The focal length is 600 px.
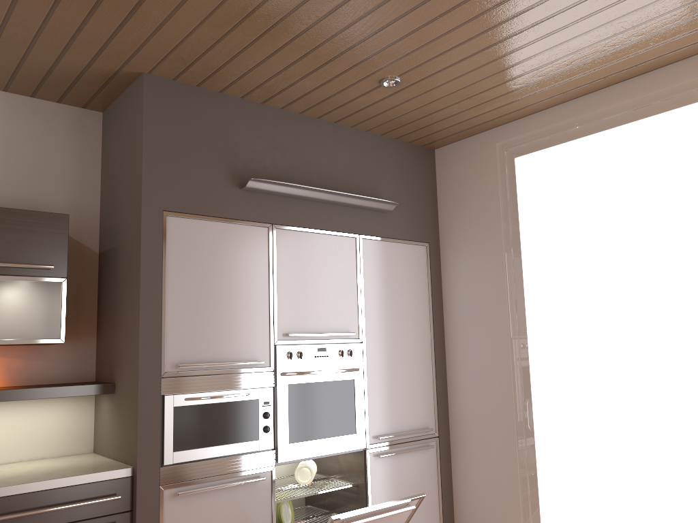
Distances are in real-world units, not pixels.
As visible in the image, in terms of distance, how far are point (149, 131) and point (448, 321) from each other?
216 cm

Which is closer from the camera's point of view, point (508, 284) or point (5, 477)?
point (5, 477)

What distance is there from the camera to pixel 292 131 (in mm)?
3347

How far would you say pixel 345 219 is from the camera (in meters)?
3.51

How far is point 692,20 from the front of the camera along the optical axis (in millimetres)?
2528

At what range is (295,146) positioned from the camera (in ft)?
11.0

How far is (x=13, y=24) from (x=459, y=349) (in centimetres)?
290

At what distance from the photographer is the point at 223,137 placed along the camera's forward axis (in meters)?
3.06

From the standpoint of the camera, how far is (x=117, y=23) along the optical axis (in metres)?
2.41

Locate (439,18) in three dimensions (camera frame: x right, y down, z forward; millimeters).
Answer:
(369, -986, 2452)

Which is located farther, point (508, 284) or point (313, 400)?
point (508, 284)

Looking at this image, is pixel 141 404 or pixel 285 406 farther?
pixel 285 406

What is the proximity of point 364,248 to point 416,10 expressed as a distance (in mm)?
1521

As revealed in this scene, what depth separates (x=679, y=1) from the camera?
7.81 feet

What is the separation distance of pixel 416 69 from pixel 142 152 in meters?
1.35

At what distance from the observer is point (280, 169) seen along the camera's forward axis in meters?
3.26

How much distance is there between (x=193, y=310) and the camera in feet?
9.35

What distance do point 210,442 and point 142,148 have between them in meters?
1.40

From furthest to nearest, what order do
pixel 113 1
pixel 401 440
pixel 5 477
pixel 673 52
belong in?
1. pixel 401 440
2. pixel 673 52
3. pixel 5 477
4. pixel 113 1

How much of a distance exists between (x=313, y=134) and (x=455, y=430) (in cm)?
202

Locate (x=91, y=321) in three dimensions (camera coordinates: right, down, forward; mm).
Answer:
(-1329, 308, 3121)

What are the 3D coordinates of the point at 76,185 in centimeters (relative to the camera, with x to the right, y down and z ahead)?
(-143, -40, 316)

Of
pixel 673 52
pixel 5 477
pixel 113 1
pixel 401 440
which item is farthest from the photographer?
pixel 401 440
